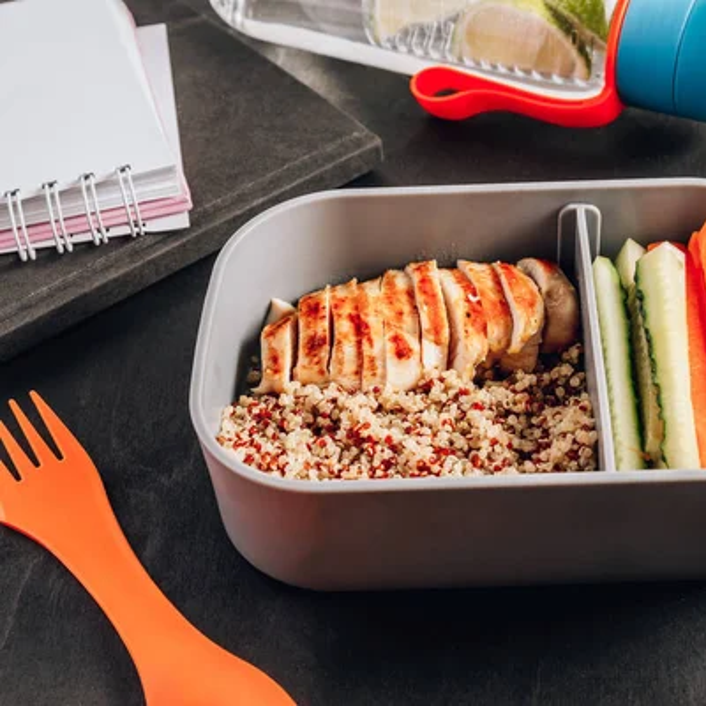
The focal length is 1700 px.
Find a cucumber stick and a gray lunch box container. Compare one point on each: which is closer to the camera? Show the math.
Cucumber stick: at (669, 350), depth ≈ 51.9 cm
Gray lunch box container: at (509, 503), depth ≈ 46.9 cm
Compare the depths: 46.9 < 51.9
Answer: gray lunch box container
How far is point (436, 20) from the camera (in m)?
0.652
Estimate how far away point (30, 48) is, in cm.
66.0
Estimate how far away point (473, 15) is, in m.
0.639
